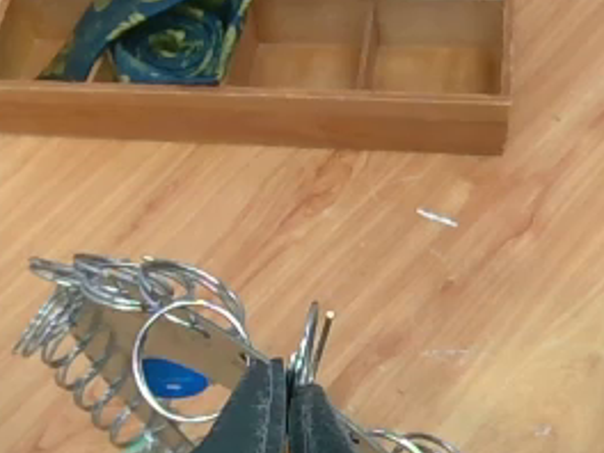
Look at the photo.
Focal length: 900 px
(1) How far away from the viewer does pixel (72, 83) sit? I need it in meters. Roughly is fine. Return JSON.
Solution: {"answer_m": 0.57}
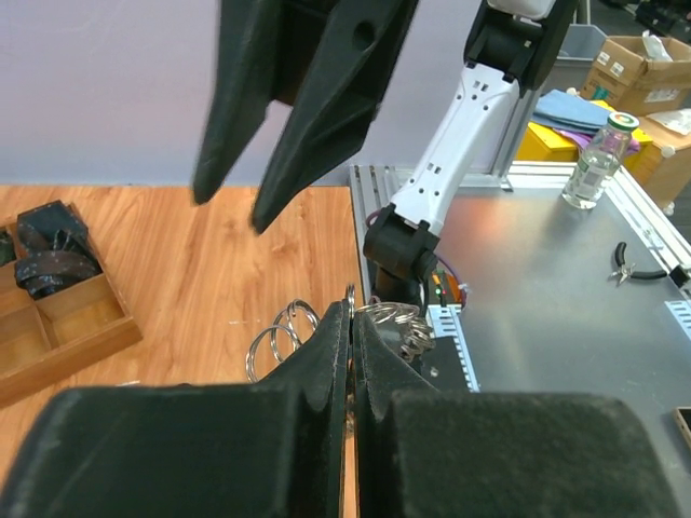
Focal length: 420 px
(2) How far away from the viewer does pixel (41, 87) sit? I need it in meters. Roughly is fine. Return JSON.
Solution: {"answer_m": 0.66}
